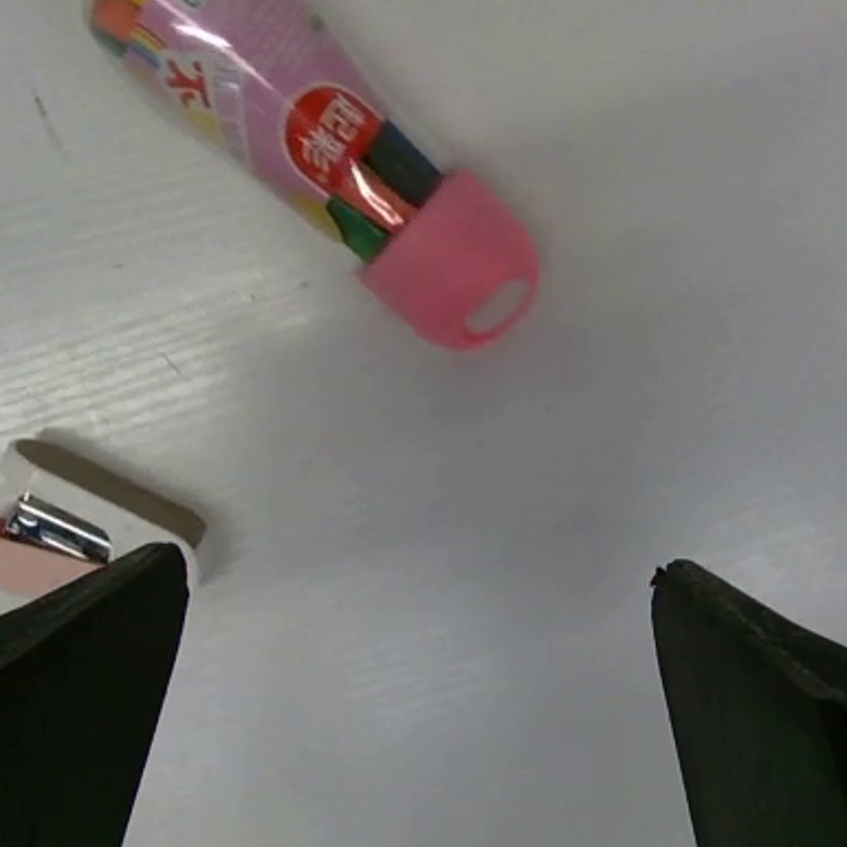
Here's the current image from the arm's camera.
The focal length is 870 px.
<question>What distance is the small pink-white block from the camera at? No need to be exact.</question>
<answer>0.25 meters from the camera.</answer>
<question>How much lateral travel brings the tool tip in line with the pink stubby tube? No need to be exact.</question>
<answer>My estimate is 0.03 meters left.</answer>
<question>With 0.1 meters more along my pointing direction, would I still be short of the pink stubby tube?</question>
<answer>Yes</answer>
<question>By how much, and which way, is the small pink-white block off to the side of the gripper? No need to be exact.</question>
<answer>That's 0.10 meters left.</answer>
